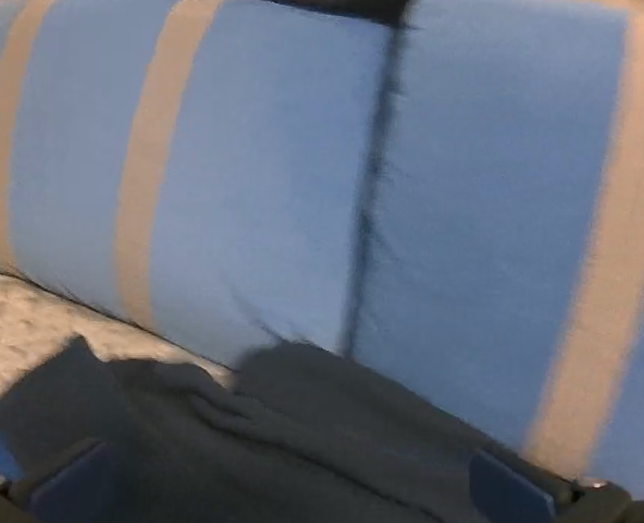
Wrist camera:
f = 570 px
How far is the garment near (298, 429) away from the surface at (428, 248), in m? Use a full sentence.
The vector from the garment near (298, 429) to the surface at (428, 248) has a length of 0.150 m.

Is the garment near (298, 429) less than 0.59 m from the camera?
yep

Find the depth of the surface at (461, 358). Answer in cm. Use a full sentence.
The distance from the camera to the surface at (461, 358) is 37.7 cm.

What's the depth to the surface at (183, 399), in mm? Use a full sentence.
The surface at (183, 399) lies at roughly 419 mm from the camera.

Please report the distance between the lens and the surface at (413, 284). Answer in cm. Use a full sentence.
The depth of the surface at (413, 284) is 39.0 cm.

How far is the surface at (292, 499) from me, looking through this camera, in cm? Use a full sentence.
The camera sees the surface at (292, 499) at a depth of 33.5 cm.

